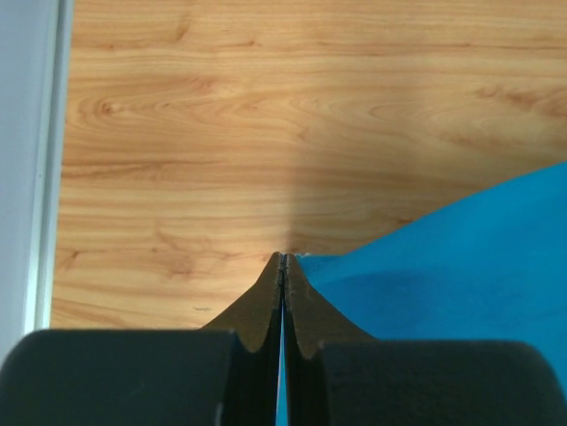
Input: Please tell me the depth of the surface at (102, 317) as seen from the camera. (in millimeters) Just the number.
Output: 302
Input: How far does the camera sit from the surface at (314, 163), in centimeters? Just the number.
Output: 29.5
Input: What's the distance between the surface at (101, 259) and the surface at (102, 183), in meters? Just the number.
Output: 0.062
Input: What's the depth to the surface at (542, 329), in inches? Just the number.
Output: 10.4
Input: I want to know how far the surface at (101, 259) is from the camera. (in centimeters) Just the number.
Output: 30.4
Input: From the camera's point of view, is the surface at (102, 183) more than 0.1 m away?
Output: yes
